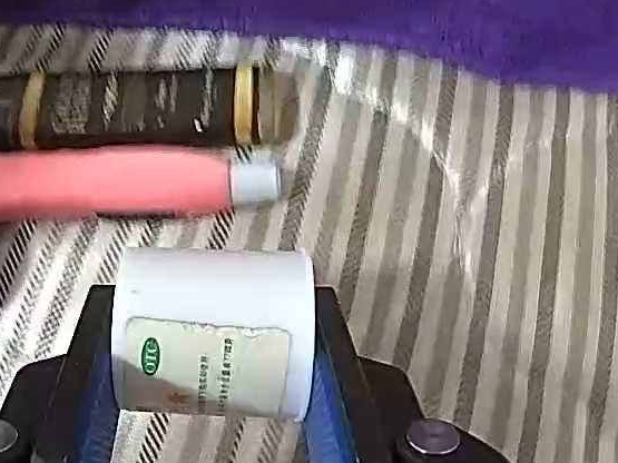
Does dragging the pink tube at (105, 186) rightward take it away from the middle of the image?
No.
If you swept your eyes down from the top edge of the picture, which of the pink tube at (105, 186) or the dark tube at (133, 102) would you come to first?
The dark tube.
